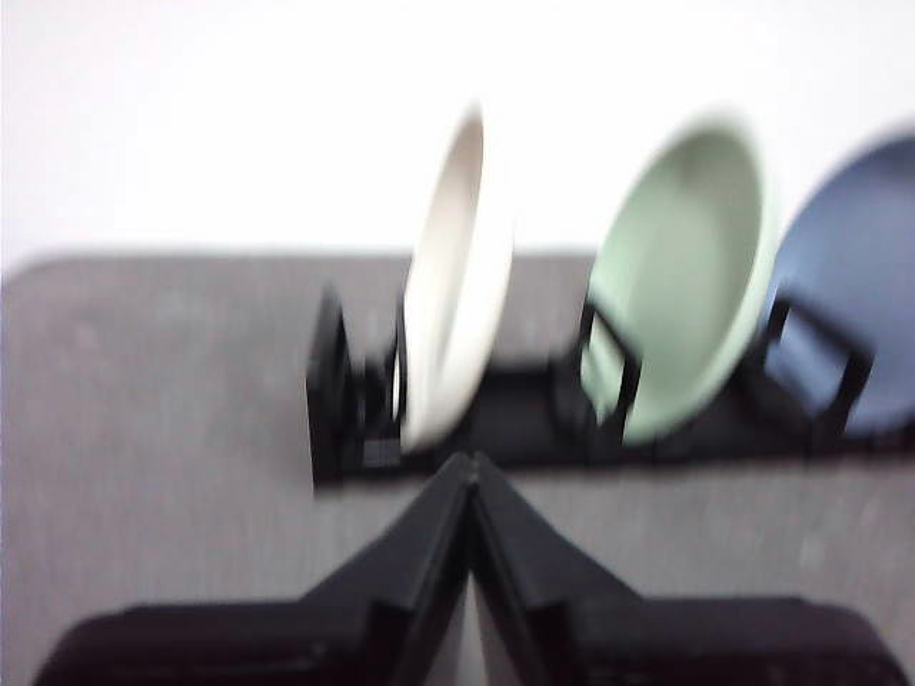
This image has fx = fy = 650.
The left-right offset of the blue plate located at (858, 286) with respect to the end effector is 28.4 cm to the right.
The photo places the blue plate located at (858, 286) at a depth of 47.5 cm.
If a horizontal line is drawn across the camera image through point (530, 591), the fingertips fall above it.
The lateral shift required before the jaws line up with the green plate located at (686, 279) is 14.3 cm to the right.
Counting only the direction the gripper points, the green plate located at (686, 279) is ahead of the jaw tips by 30.0 cm.
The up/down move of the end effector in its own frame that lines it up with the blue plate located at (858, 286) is 5.5 cm down.
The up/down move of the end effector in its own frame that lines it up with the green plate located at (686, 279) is 3.8 cm down.
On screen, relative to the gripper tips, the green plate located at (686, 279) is higher.
